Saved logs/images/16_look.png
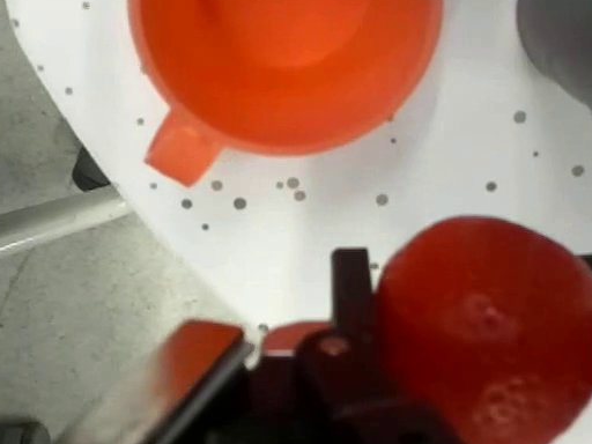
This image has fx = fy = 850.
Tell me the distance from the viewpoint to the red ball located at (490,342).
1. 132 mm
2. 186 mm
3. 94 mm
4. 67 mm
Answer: 1
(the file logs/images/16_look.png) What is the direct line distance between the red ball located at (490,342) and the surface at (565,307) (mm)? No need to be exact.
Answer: 15 mm.
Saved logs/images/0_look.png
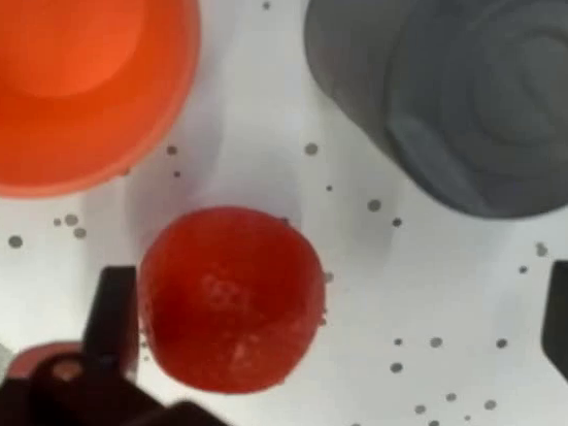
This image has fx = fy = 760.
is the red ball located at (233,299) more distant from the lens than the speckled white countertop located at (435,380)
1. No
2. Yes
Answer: 1
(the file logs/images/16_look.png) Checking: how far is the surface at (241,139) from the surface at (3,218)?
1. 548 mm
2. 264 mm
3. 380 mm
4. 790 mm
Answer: 1
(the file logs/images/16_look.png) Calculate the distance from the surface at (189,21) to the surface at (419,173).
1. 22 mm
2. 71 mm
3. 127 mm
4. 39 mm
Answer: 2
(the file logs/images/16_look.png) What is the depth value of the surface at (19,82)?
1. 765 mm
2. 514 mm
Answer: 1
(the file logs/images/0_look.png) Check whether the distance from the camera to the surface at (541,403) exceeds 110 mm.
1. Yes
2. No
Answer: 1
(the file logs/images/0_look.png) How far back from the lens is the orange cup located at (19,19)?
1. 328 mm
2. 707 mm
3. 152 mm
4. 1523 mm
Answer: 3
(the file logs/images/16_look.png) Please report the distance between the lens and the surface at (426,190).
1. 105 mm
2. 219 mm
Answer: 2
